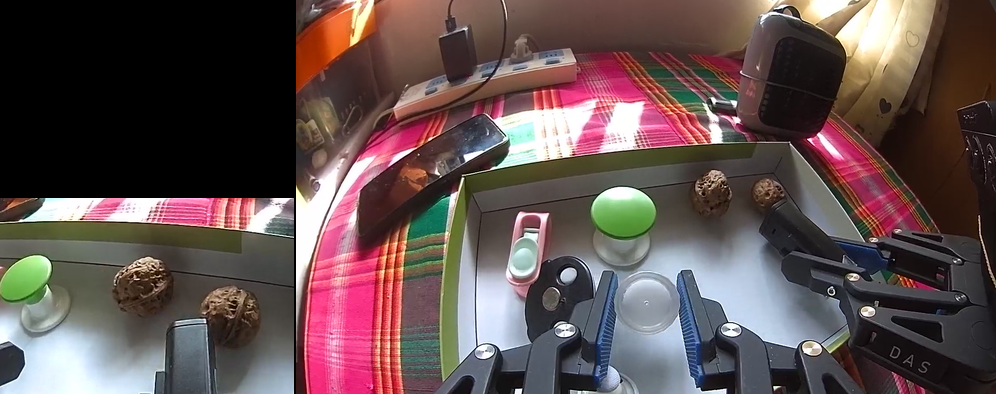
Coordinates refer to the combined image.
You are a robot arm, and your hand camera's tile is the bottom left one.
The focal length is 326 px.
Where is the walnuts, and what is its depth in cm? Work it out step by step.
Location: (229, 315)
Endpoints: (220, 287), (246, 344)
Apparent size = √((246 - 220)² + (344 - 287)²) = 63 px
Physical size ≈ 2.8 cm
Depth = focal length × physical size / apparent size = 326 × 2.8 / 63 = 14.5 cm
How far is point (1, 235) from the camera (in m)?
0.198
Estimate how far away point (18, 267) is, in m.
0.164
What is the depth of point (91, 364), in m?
0.159
